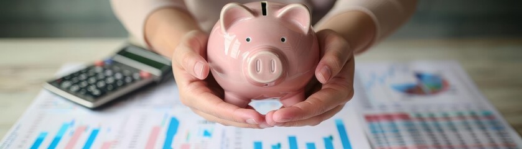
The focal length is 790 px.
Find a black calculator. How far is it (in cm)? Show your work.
Position in the image: (112, 77)
Opposite edges: (47, 89), (169, 61)
Size in pixels = √((169 − 47)² + (89 − 61)²) = 125 px
Real size ≈ 15.0 cm
Depth = focal length × real size / size in pixels = 790 × 15.0 / 125 = 94.8 cm
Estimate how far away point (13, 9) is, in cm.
130.3
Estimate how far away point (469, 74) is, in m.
1.028
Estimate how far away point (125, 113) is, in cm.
90.3
